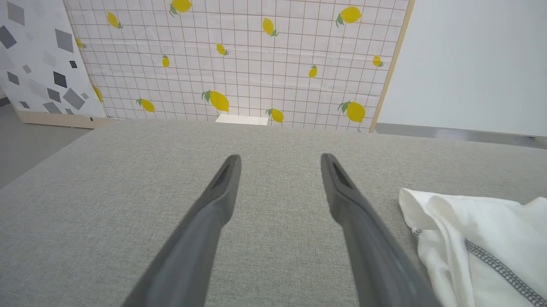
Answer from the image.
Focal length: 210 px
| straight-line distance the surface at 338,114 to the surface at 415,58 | 0.43 metres. |
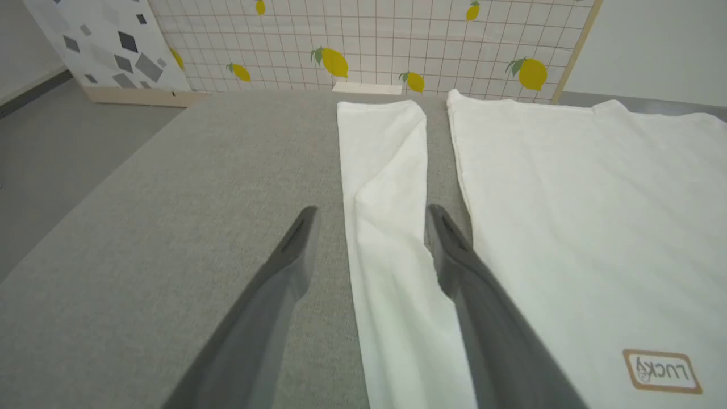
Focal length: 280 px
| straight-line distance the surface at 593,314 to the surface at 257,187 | 0.30 metres. |
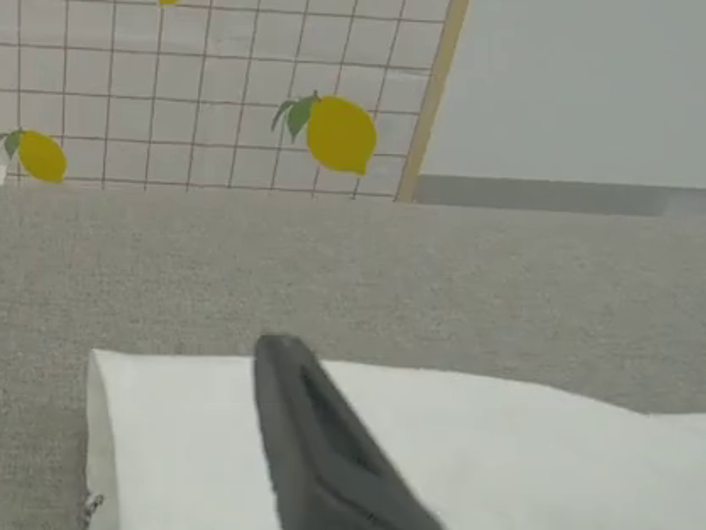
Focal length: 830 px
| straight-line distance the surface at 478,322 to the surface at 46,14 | 0.65 metres. |
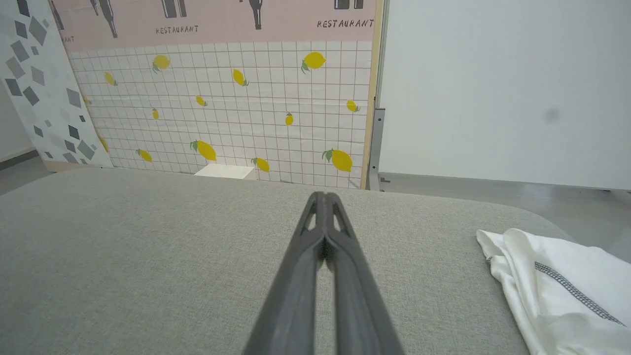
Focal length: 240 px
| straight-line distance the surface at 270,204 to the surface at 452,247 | 0.27 metres. |
